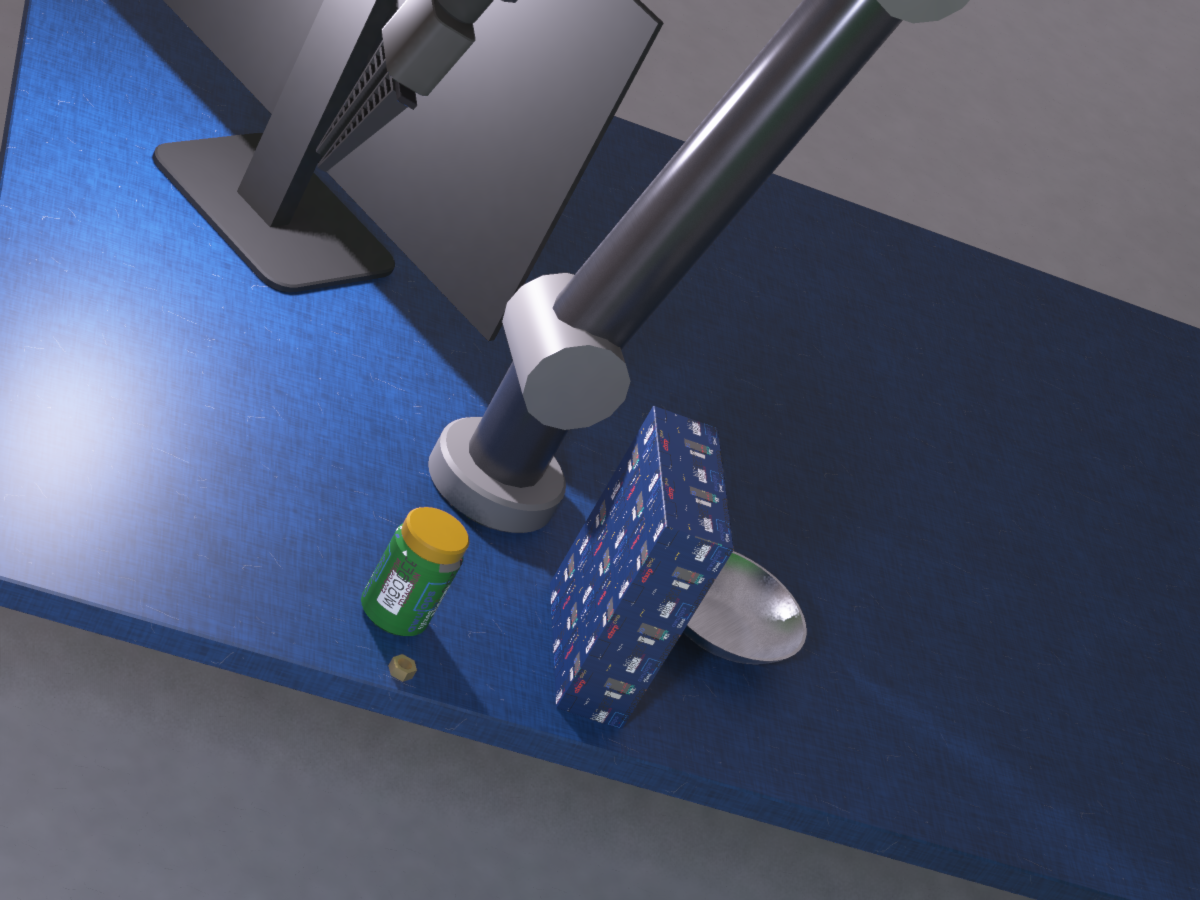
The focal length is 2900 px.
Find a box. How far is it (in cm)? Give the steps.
Location: (639, 567)
Opposite edges: (559, 708), (718, 434)
Apparent size = √((718 − 559)² + (708 − 434)²) = 317 px
Physical size ≈ 26.7 cm
Depth = focal length × physical size / apparent size = 2900 × 26.7 / 317 = 244.3 cm
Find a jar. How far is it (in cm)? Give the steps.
Location: (415, 572)
Opposite edges: (384, 630), (447, 513)
Apparent size = √((447 − 384)² + (630 − 513)²) = 133 px
Physical size ≈ 11.1 cm
Depth = focal length × physical size / apparent size = 2900 × 11.1 / 133 = 242.0 cm
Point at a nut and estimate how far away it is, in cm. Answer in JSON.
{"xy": [402, 667], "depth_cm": 238.1}
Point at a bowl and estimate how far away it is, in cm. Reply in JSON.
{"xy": [748, 616], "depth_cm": 264.6}
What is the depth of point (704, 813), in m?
3.418
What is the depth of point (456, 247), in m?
2.660
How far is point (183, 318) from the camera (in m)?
2.622
